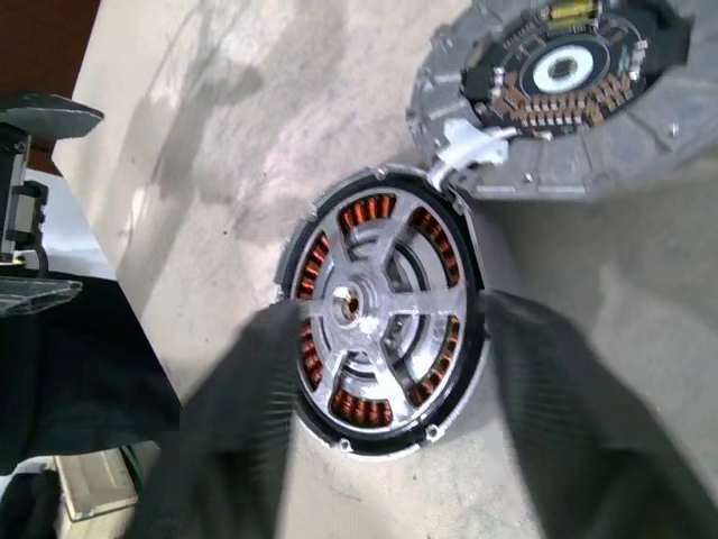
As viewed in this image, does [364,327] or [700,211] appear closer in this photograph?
[700,211]

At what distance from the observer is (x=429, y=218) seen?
0.136 metres

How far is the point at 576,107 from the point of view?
0.367ft

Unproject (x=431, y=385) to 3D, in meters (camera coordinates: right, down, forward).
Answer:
(0.023, 0.033, 0.129)

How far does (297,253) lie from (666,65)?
12.3cm

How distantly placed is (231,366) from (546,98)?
0.106 meters

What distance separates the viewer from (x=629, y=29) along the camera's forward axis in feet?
0.360

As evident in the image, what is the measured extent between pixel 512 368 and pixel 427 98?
94mm

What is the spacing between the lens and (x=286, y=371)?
7.7 cm

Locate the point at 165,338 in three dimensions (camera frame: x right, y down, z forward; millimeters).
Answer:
(-122, 44, 286)

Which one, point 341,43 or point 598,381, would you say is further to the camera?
point 341,43

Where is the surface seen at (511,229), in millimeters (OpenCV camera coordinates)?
(49, -13, 137)

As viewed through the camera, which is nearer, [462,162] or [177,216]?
[462,162]

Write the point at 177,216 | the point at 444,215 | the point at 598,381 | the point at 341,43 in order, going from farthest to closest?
the point at 177,216, the point at 341,43, the point at 444,215, the point at 598,381

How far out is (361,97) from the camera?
192mm

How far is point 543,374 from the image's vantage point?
7.0 cm

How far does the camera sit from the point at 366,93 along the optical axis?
0.625ft

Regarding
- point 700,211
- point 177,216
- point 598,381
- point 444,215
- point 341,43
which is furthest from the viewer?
point 177,216

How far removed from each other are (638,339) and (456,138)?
0.072 meters

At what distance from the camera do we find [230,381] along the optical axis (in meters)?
0.070

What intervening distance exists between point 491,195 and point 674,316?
0.053 meters

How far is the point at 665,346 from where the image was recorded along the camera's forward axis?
0.356 ft

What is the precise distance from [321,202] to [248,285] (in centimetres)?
8.5
